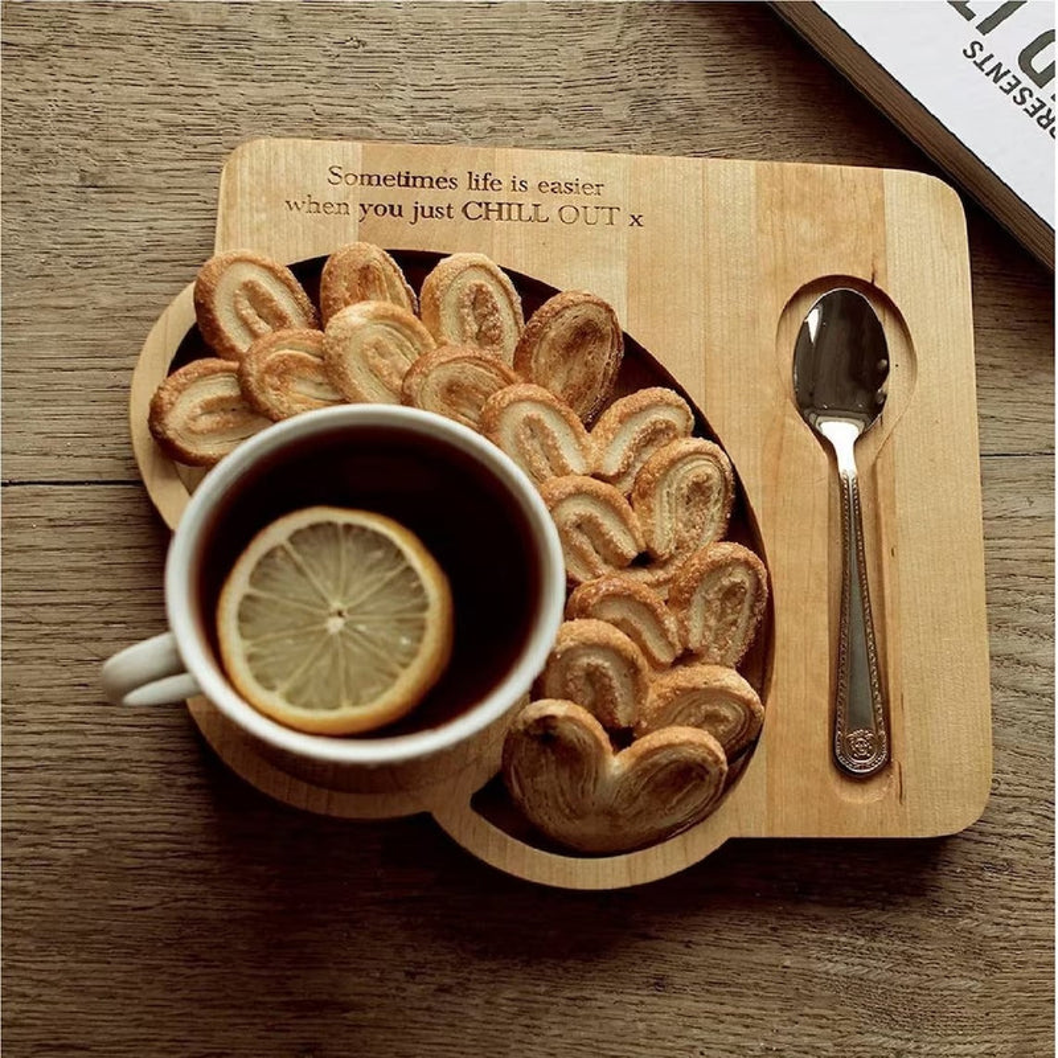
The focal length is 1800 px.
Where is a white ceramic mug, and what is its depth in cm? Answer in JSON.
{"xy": [433, 508], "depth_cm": 44.6}
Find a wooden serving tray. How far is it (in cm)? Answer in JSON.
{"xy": [733, 364], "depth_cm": 52.9}
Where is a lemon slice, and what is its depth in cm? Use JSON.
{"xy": [333, 620], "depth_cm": 42.7}
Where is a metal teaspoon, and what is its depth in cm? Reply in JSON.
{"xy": [841, 423], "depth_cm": 52.8}
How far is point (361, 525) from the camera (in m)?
0.43
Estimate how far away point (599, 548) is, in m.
0.50
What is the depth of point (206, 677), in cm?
41.0
